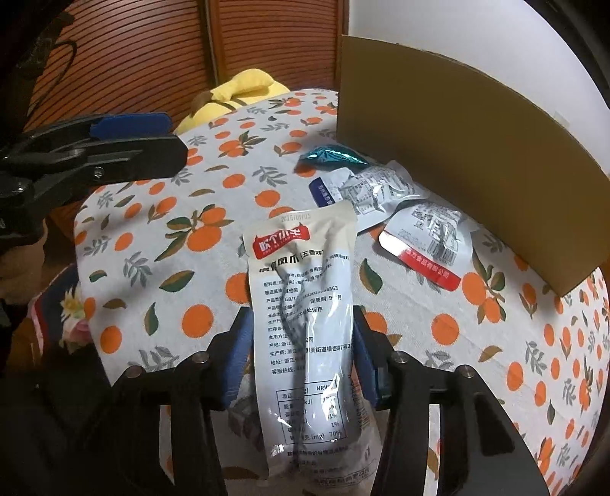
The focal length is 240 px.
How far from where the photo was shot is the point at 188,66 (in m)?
0.508

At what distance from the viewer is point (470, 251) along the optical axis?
130mm

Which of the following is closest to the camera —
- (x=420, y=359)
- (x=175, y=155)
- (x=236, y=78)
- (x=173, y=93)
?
(x=175, y=155)

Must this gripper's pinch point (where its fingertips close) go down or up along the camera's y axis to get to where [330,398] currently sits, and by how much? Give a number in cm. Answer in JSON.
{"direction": "down", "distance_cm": 2.1}

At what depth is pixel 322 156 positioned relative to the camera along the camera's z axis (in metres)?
0.195

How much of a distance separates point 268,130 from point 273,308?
22.7cm

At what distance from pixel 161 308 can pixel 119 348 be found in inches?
1.71

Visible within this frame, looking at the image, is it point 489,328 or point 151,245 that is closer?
point 489,328

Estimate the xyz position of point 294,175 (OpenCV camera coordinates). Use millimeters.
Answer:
(-3, -68, 200)

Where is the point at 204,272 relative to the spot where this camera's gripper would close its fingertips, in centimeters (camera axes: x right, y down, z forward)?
(-6.2, -2.4, 1.4)

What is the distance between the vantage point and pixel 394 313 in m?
0.125

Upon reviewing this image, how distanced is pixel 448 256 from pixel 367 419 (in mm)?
112

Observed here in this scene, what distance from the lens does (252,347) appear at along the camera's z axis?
0.111m

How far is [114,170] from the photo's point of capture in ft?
0.207

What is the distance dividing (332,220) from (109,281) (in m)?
0.174

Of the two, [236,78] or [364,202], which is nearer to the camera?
[364,202]

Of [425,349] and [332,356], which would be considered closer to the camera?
[332,356]

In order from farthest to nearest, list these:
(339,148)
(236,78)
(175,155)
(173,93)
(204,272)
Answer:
(173,93)
(236,78)
(339,148)
(204,272)
(175,155)

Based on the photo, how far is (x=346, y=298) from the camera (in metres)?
0.104

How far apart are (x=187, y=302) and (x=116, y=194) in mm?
185

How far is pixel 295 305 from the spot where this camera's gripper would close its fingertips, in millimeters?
19

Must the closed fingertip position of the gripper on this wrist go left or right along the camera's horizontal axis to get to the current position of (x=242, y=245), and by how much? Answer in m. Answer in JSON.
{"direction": "left", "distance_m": 0.039}

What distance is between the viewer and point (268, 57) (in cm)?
64.9

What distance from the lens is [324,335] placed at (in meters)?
0.093

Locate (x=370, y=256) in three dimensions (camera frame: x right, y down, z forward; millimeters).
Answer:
(47, 2, 149)

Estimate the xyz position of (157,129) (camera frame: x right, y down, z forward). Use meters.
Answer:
(-0.096, -0.084, 0.123)

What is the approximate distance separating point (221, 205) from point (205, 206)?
14 mm
